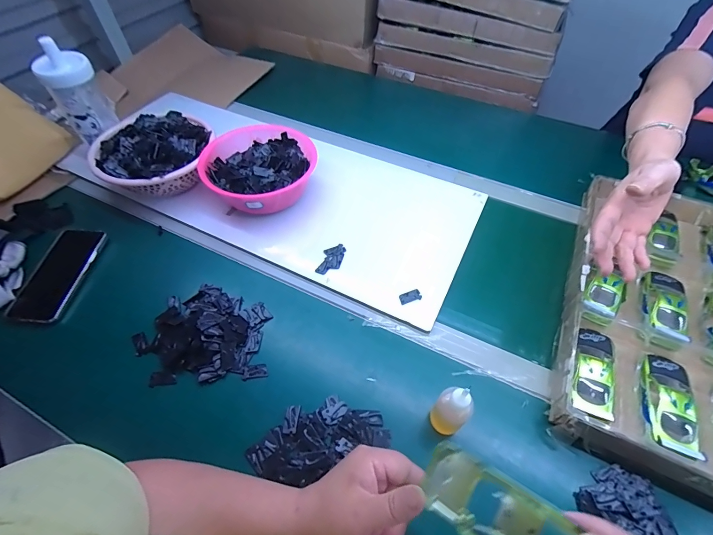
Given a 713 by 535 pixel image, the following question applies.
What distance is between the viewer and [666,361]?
445 mm

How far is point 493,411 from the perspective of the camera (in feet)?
1.44

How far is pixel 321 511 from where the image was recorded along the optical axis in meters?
0.30

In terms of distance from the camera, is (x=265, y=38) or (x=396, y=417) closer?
(x=396, y=417)

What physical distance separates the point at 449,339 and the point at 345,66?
0.83 meters

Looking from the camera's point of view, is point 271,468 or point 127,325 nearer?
point 271,468

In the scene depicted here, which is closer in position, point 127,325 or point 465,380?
point 465,380

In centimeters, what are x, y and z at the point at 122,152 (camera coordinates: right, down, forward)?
(-38.5, -18.9, 57.7)

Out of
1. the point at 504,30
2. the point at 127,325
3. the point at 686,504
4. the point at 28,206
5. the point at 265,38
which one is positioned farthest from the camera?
the point at 265,38

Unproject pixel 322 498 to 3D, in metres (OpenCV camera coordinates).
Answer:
(-0.029, 0.199, 0.302)

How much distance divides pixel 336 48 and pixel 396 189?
1.921ft

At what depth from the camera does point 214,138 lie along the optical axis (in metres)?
0.62

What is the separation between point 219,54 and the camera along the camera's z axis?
0.94 metres

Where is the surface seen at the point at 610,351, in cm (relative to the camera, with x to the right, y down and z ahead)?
(32.7, 10.9, 45.2)

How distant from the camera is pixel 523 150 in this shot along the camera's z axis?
976mm

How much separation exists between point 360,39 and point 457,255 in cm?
71.2

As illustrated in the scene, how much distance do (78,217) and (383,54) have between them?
802 millimetres

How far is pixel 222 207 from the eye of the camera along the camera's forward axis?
0.61 metres

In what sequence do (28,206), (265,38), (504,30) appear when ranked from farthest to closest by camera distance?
(265,38), (504,30), (28,206)

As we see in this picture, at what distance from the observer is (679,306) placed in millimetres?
478

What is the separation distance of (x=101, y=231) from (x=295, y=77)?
57.9 cm

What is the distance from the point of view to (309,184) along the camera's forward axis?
607 millimetres

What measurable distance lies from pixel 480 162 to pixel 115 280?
934 mm
